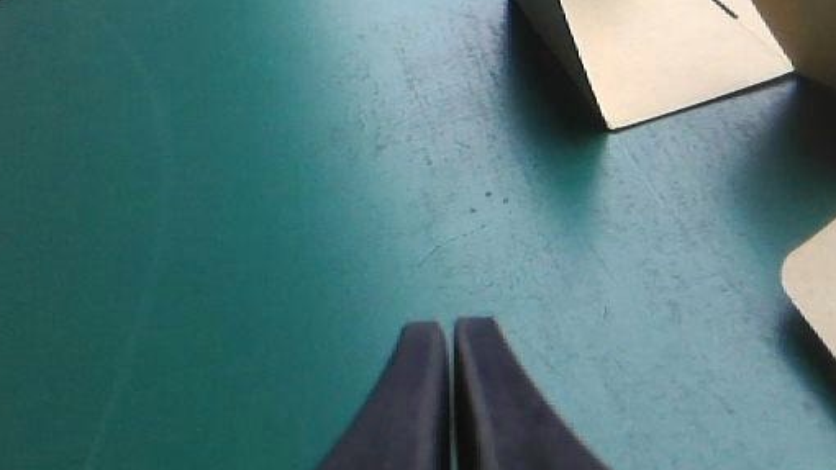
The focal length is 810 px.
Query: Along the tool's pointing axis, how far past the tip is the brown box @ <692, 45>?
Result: 36 cm
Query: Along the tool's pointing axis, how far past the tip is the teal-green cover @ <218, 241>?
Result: 28 cm
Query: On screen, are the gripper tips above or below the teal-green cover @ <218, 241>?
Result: below
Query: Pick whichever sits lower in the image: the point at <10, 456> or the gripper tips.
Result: the point at <10, 456>
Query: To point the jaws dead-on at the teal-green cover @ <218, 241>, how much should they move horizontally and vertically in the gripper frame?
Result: 11 cm to the left; 11 cm down
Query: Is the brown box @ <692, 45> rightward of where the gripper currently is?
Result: yes
